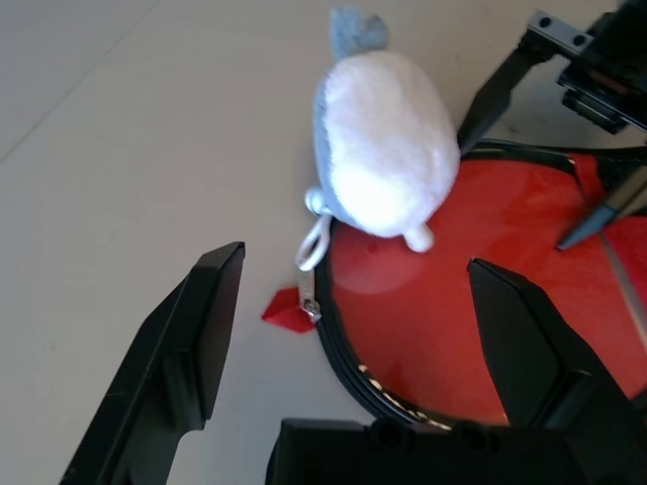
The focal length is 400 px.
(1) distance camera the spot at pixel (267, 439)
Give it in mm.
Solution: Around 198 mm.
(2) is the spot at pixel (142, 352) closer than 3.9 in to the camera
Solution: Yes.
